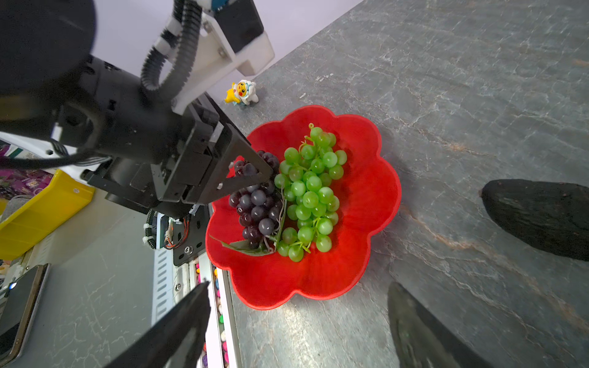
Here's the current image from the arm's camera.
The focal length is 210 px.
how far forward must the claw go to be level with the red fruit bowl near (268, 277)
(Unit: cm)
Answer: 10 cm
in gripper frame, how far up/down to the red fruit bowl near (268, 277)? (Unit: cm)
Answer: down: 12 cm
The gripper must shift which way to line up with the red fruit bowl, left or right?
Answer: left
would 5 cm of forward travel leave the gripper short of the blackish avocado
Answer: yes
